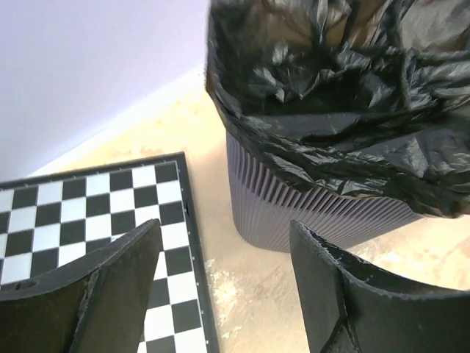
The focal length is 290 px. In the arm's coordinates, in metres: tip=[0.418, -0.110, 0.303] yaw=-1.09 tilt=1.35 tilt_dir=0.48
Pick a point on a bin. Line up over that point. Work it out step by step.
Bin: at (265, 204)
Spot straight below the gripper: (228, 297)
Error right in the picture ≈ 0.034 m
Error up in the picture ≈ 0.057 m
Picture right, in the arm's axes = (cos(yaw), sin(yaw)) = (cos(-1.09), sin(-1.09)) = (0.462, -0.887)
Picture up, in the arm's axes = (-sin(yaw), cos(yaw)) = (0.887, 0.462)
Move = error right · picture right + error up · picture up = 0.034 · (0.462, -0.887) + 0.057 · (0.887, 0.462) = (0.066, -0.004) m
New position = tip + move = (0.418, -0.110) + (0.066, -0.004) = (0.484, -0.114) m
Length of the move = √(0.066² + (-0.004)²) = 0.066 m
Lined up already (within 0.02 m)? 0.066 ≥ 0.02, so no
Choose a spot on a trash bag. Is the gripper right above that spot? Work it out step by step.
Trash bag: at (345, 93)
Spot straight below the gripper: (228, 297)
Error right in the picture ≈ 0.105 m
Error up in the picture ≈ 0.140 m
Picture right, in the arm's axes = (cos(yaw), sin(yaw)) = (cos(-1.09), sin(-1.09)) = (0.462, -0.887)
Picture up, in the arm's axes = (-sin(yaw), cos(yaw)) = (0.887, 0.462)
Move = error right · picture right + error up · picture up = 0.105 · (0.462, -0.887) + 0.140 · (0.887, 0.462) = (0.173, -0.028) m
New position = tip + move = (0.418, -0.110) + (0.173, -0.028) = (0.591, -0.138) m
Length of the move = √(0.173² + (-0.028)²) = 0.175 m
Lined up (within 0.02 m)? 0.175 ≥ 0.02, so no
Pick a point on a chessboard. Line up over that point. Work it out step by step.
Chessboard: at (57, 217)
Spot straight below the gripper: (228, 297)
Error right in the picture ≈ -0.253 m
Error up in the picture ≈ 0.104 m
Picture right, in the arm's axes = (cos(yaw), sin(yaw)) = (cos(-1.09), sin(-1.09)) = (0.462, -0.887)
Picture up, in the arm's axes = (-sin(yaw), cos(yaw)) = (0.887, 0.462)
Move = error right · picture right + error up · picture up = -0.253 · (0.462, -0.887) + 0.104 · (0.887, 0.462) = (-0.025, 0.272) m
New position = tip + move = (0.418, -0.110) + (-0.025, 0.272) = (0.393, 0.162) m
Length of the move = √((-0.025)² + 0.272²) = 0.273 m
Lined up already (within 0.02 m)? 0.273 ≥ 0.02, so no
